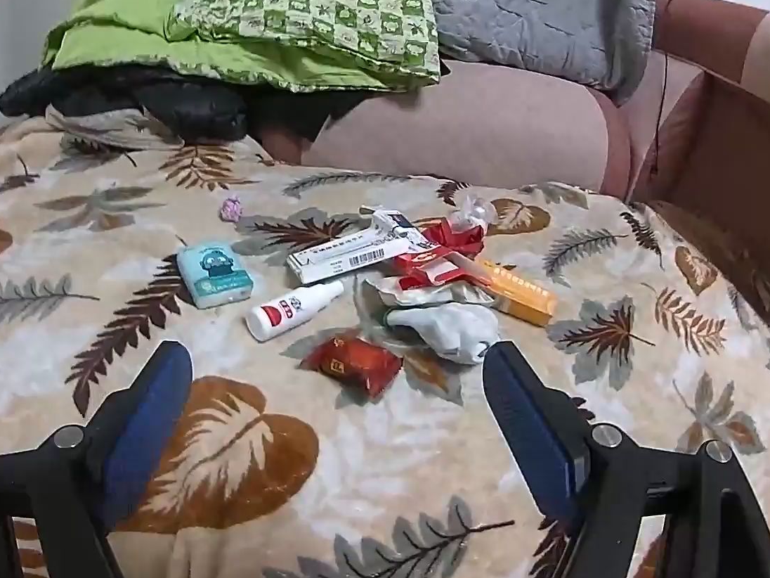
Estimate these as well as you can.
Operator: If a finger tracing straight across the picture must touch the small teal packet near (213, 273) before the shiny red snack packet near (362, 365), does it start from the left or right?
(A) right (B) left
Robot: B
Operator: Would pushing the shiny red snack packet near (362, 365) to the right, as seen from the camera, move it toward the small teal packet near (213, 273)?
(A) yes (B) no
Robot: B
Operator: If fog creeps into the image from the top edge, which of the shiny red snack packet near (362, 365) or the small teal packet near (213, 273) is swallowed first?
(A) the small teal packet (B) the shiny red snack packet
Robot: A
